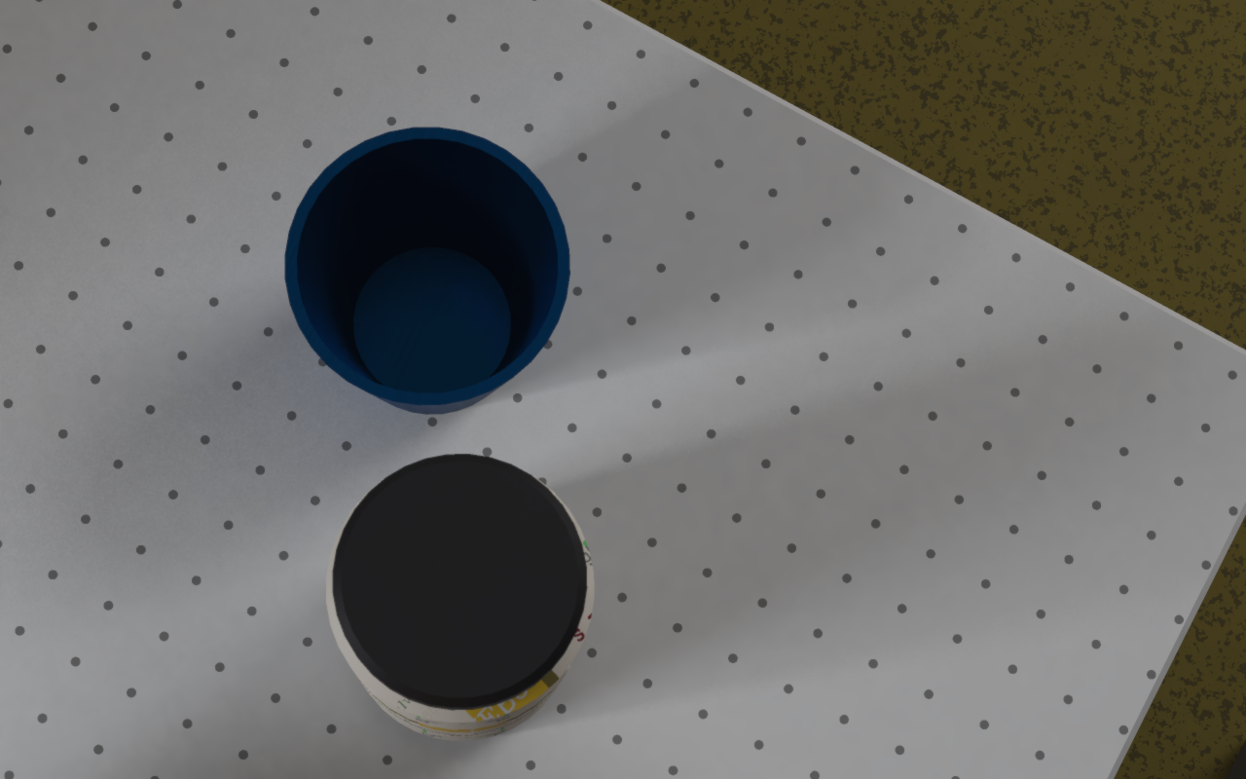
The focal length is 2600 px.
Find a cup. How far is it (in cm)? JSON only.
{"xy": [427, 268], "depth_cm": 71.1}
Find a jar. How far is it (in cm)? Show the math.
Location: (459, 595)
Edges: (340, 527), (572, 660)
Size in the image = √((572 − 340)² + (660 − 527)²) = 267 px
True size ≈ 6.0 cm
Depth = focal length × true size / size in the image = 2600 × 6.0 / 267 = 58.4 cm
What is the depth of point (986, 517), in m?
0.71
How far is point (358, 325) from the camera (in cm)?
70.7
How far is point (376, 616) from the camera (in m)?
0.56
